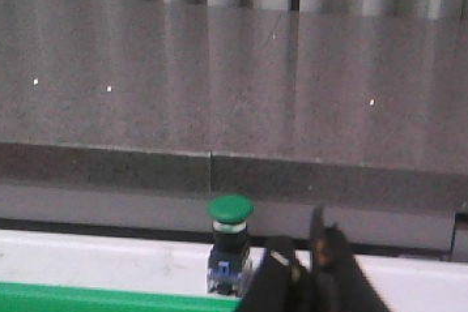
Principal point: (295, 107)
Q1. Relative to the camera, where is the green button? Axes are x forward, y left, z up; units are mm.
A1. (531, 54, -83)

